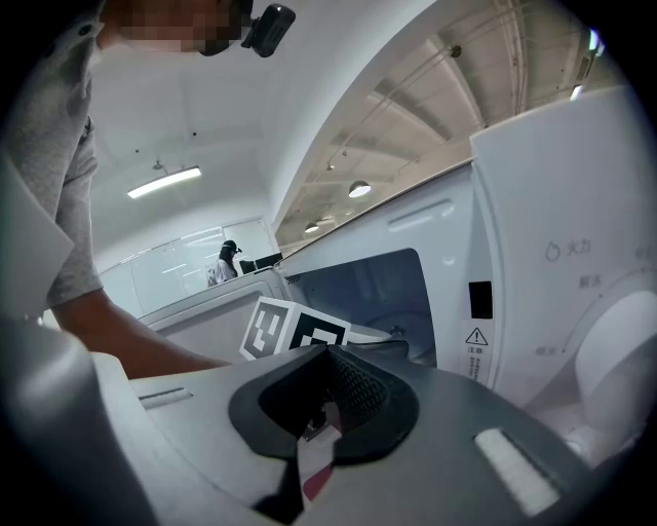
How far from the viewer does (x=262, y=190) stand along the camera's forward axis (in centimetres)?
325.2

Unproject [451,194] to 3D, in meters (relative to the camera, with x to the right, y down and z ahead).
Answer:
(0.058, -0.034, 0.059)

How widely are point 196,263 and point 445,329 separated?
12.255 feet

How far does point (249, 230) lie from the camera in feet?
10.391

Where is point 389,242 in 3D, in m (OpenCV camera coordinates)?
(0.040, -0.015, 0.098)

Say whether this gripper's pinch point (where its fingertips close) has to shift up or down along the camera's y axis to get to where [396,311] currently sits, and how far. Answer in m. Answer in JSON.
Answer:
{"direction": "down", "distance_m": 0.061}

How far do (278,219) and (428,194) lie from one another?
3.454m

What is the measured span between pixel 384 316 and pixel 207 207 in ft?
12.604

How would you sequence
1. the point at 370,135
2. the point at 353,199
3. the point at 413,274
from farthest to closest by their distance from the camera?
1. the point at 353,199
2. the point at 370,135
3. the point at 413,274

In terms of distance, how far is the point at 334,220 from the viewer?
590.0 centimetres

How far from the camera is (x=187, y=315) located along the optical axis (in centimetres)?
23.1

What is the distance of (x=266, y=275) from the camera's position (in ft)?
0.999

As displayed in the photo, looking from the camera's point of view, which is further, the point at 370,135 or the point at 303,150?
the point at 370,135

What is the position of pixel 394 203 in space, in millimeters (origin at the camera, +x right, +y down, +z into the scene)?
(39, -37, 85)

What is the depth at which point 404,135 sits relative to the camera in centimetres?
331.3

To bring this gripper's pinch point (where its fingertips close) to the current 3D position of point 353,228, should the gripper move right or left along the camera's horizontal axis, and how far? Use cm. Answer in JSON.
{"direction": "right", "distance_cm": 2.7}

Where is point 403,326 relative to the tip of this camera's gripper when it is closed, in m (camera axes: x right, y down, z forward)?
(0.164, 0.072, 0.186)

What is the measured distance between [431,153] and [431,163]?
14.19 inches

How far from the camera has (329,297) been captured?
1.236 feet

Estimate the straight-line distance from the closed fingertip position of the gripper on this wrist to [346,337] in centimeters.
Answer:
5.1

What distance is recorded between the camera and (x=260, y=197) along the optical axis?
323.9cm

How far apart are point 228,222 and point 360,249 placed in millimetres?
3664

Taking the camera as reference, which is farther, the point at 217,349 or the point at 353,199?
the point at 353,199

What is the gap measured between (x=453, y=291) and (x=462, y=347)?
0.040 m

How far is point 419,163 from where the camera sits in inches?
178.35

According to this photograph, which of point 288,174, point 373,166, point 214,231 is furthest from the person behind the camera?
point 373,166

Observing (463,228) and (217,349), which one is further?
(217,349)
